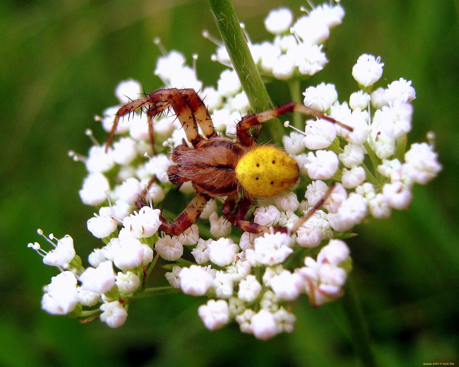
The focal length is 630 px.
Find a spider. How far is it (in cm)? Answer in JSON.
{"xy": [223, 159], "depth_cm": 4.1}
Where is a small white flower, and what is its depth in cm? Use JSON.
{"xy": [60, 294], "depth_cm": 3.5}
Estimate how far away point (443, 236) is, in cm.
4.9
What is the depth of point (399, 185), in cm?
3.3
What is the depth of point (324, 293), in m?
0.032
